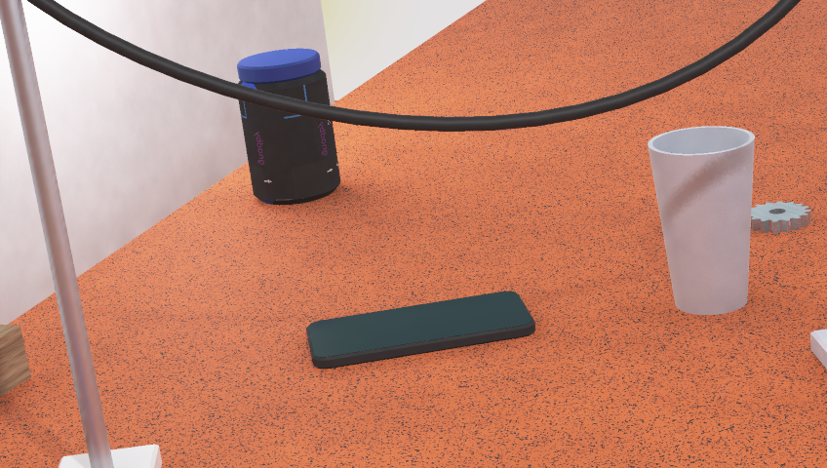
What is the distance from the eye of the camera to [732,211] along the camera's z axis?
98.3 cm

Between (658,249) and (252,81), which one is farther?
(252,81)

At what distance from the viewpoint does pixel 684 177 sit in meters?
0.976

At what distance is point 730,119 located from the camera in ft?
4.786

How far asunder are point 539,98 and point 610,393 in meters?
0.749

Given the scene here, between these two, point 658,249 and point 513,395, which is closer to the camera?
point 513,395

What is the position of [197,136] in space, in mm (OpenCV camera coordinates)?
(-275, -123, 1984)

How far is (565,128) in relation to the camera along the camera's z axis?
150.0cm

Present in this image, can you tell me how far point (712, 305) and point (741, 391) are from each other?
120mm

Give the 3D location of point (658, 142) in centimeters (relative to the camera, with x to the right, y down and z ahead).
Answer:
(16.0, -5.9, 101.6)

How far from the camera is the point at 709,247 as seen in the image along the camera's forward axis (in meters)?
0.990

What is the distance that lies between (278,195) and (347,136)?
23.1cm

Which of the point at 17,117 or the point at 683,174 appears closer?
the point at 683,174

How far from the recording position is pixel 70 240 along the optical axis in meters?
1.713

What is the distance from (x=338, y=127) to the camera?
5.289 ft

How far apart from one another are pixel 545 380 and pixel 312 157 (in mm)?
468

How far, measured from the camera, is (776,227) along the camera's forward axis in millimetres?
1141
